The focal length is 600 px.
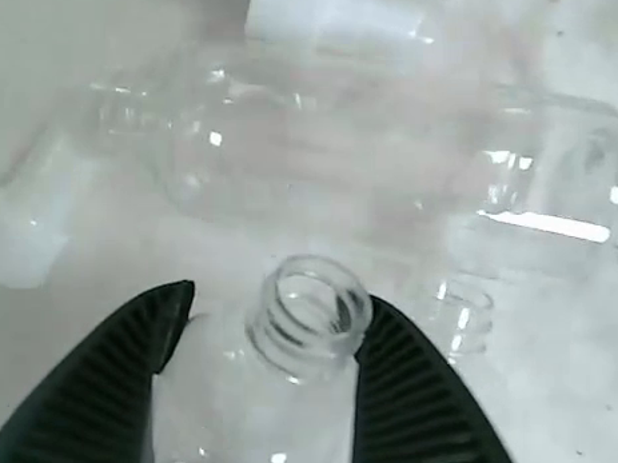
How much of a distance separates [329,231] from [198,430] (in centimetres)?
7.1

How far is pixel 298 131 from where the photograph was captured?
160mm

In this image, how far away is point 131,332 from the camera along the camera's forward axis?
112 millimetres

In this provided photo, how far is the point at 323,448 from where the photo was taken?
17.8cm

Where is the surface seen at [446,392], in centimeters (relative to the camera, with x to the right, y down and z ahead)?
(2.3, 2.7, 10.2)

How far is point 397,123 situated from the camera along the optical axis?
0.523ft

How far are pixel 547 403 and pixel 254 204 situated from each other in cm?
10.2

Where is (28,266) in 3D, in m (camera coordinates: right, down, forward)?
(-0.081, 0.010, 0.170)

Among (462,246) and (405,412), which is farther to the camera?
(462,246)

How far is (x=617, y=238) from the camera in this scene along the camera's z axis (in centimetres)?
16.7

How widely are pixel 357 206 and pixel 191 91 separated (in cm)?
5.4

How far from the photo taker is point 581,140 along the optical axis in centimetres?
16.1

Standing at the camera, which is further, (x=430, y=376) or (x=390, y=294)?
(x=390, y=294)

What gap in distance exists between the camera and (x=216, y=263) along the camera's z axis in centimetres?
16.9

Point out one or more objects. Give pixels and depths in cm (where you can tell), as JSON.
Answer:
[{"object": "open-necked bottle", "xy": [304, 308]}, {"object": "uncapped bottle", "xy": [254, 450], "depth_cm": 17.8}]

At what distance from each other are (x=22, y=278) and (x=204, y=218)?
0.057 m

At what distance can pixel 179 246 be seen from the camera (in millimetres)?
168
